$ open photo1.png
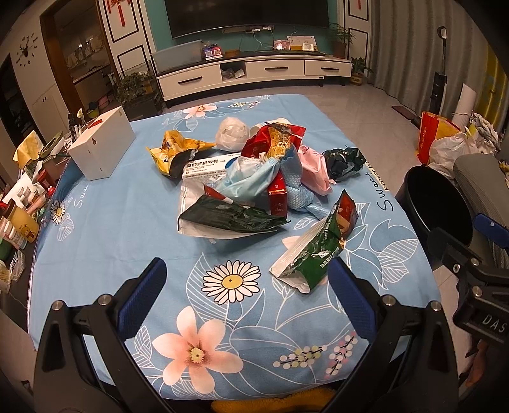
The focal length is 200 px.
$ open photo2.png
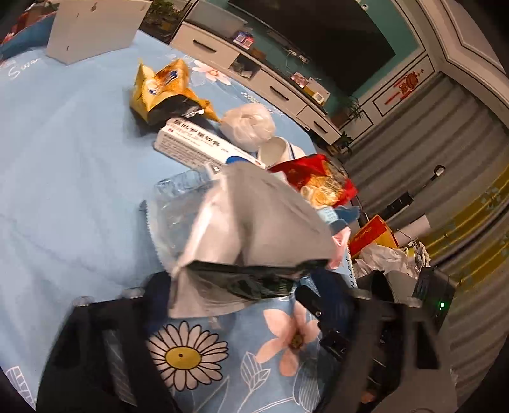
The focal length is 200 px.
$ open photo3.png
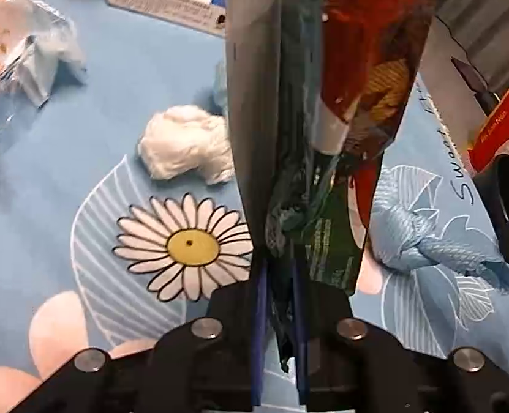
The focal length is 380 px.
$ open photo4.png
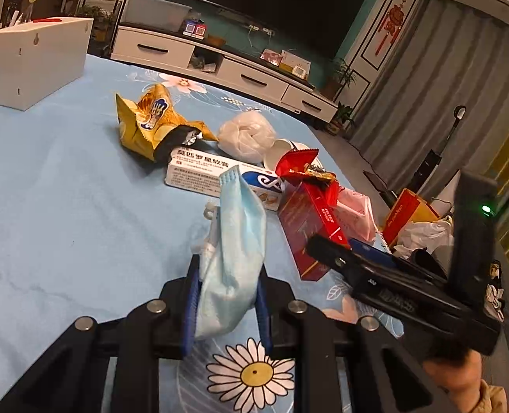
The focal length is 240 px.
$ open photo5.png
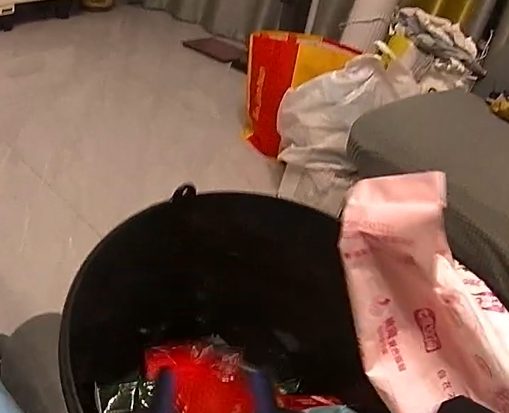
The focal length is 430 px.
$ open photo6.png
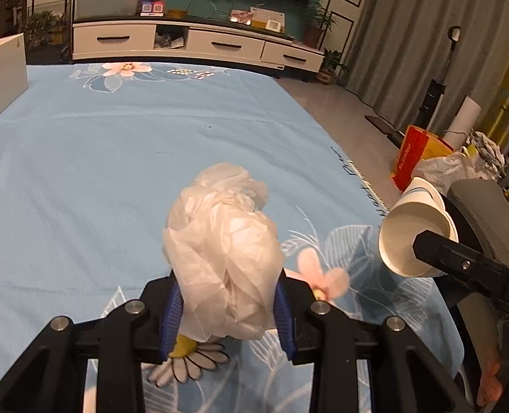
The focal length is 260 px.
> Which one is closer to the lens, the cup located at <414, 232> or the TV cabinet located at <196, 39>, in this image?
The cup
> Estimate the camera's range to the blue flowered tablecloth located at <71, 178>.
8.2 inches
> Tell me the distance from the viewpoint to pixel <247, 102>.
16.7 inches
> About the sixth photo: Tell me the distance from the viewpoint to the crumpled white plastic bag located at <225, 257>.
3.8 inches
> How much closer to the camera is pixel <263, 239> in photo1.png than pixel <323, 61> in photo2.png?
48.7 inches
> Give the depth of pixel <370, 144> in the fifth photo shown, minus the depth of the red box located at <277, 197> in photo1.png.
14.6 inches
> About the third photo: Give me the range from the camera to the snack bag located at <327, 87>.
2.6 inches
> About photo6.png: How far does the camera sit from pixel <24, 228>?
6.1 inches
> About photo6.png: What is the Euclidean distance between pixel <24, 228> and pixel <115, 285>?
4.2 inches
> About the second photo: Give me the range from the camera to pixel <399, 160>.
70.3 inches
